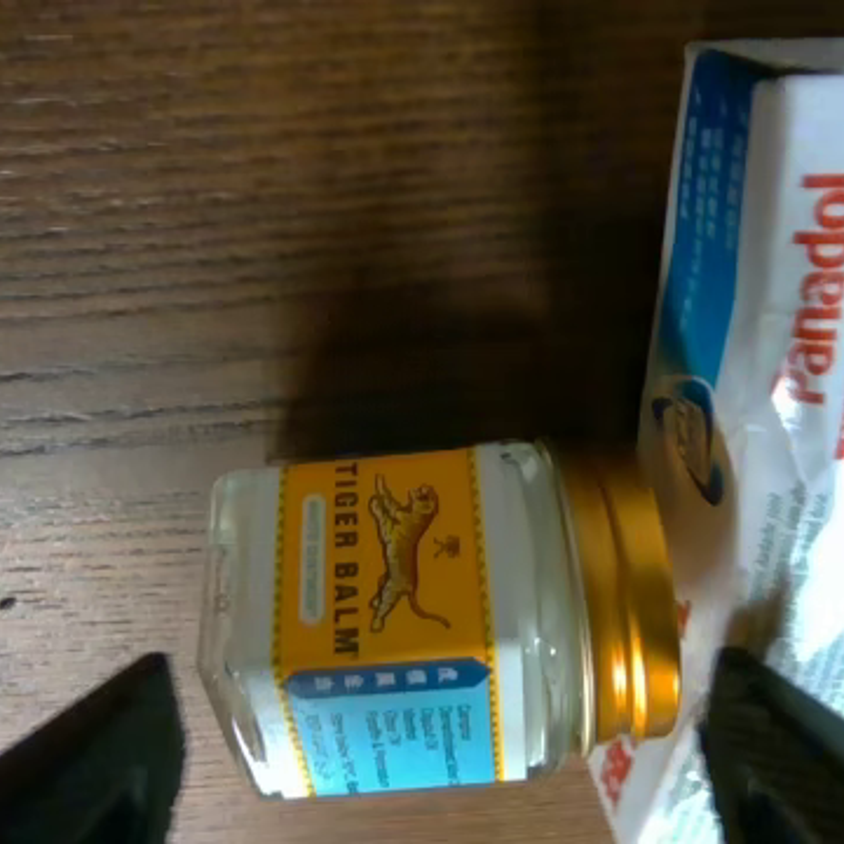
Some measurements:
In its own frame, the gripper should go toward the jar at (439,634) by 0mm left and 17mm up.
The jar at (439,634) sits 80mm from the camera.
